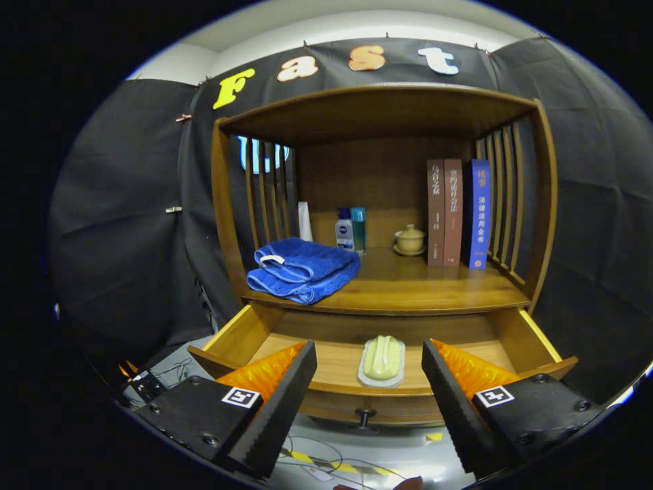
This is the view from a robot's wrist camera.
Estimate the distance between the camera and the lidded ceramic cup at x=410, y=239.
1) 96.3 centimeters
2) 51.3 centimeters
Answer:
2)
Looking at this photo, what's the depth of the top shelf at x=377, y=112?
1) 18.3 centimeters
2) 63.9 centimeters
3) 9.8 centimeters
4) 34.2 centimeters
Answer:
4)
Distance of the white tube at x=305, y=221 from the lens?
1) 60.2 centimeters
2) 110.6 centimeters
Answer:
1)
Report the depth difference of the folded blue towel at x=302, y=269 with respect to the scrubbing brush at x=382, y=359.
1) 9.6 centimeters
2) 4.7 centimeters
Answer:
1)
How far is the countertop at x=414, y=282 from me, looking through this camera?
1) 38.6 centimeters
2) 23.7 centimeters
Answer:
1)
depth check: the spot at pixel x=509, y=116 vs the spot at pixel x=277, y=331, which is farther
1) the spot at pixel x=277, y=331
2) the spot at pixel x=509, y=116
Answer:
1)
